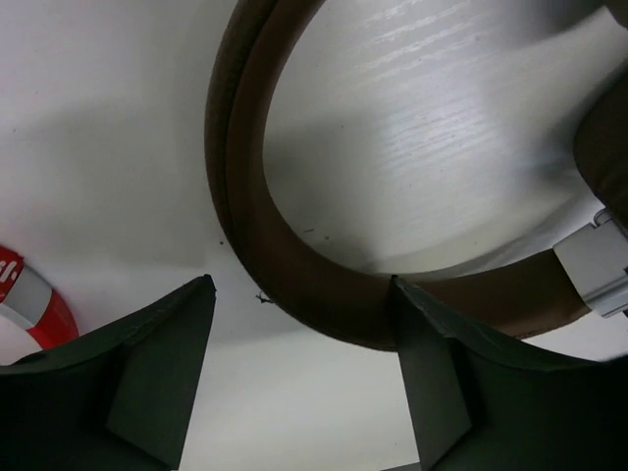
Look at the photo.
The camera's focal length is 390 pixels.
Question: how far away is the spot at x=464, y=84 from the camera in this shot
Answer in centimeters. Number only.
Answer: 12.3

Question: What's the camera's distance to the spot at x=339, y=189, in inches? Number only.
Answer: 5.6

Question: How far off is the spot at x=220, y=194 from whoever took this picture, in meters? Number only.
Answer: 0.111

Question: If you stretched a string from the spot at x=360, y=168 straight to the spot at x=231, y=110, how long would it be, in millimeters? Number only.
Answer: 56

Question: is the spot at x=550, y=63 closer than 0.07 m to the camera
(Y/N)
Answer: N

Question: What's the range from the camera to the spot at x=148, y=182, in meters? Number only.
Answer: 0.136

